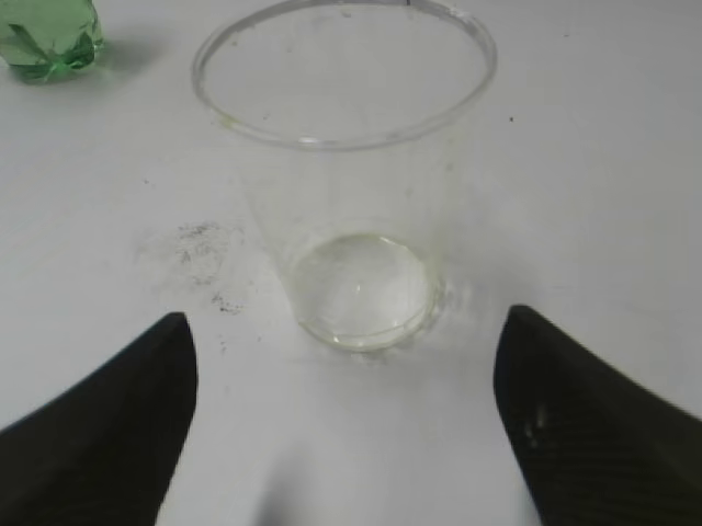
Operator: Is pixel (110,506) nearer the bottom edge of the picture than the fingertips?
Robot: yes
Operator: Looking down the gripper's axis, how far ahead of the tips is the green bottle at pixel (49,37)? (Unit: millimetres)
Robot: 224
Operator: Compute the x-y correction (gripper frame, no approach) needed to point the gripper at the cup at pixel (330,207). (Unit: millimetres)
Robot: left by 4 / up by 25
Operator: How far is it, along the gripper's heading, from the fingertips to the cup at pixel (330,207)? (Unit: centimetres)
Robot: 2.7
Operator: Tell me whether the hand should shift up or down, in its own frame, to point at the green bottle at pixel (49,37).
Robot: up
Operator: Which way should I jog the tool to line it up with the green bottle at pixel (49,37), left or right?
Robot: left
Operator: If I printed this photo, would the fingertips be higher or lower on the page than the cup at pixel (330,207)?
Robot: lower
